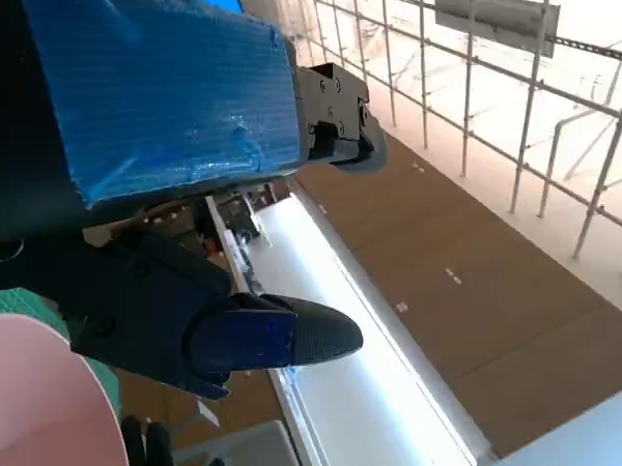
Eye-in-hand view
Q1. Determine the distance from the spot at pixel (484,168) to the spot at pixel (350,202). Measure in meters. Tell me briefly.
A1. Somewhere around 1.08 m.

Q2. What distance is the spot at pixel (464,303) from the camera at? Measure in meters. Tell me briefly.
A2. I'd estimate 2.16 m.

Q3. how far away is the spot at pixel (484,168) from the camera in this shot
Measure in meters. Tell me briefly.
A3. About 3.10 m.

Q4. Tell me: the spot at pixel (350,202) or the spot at pixel (443,431), which is nearer the camera? Tell me briefly.
A4. That would be the spot at pixel (443,431).

Q5. Give me the depth of the spot at pixel (519,37). Measure in meters. Tell me briefly.
A5. Maybe 2.65 m.

Q6. Find the distance between the spot at pixel (567,282) and the camera. Measure in meters. Tell me briefly.
A6. That's 2.12 m.

Q7. How far is the spot at pixel (443,431) away from the spot at pixel (519,37)? Measure in meters. Tell me briefly.
A7. About 2.44 m apart.

